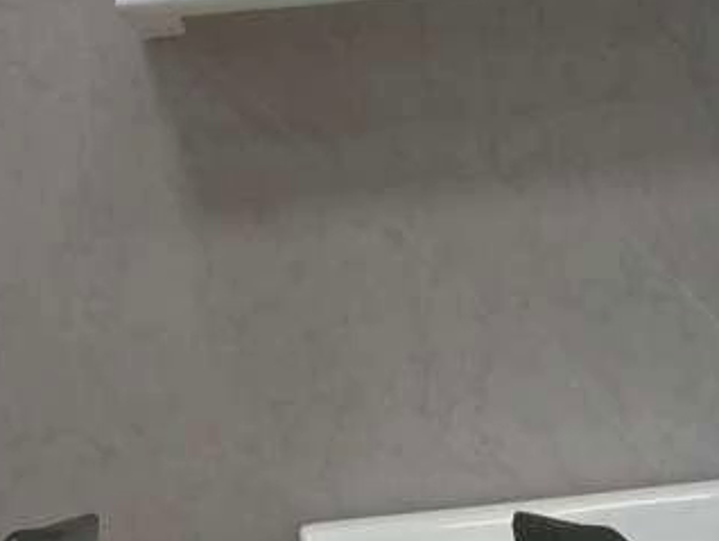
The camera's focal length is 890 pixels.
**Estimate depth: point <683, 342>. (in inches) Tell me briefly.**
Point <683, 342> is at a depth of 27.4 inches.

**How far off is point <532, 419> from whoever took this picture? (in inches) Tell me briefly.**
Seen from the camera, point <532, 419> lies at a depth of 27.1 inches.

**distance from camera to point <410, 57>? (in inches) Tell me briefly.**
Point <410, 57> has a depth from the camera of 25.0 inches.

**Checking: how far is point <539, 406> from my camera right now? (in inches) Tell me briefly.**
The camera is separated from point <539, 406> by 27.1 inches.

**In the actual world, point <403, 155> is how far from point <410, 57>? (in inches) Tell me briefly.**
A string stretched from point <403, 155> to point <410, 57> would measure 2.6 inches.

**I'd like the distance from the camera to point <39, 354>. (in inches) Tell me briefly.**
Point <39, 354> lies at roughly 24.9 inches from the camera.

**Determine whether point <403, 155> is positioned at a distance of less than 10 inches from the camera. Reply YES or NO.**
NO

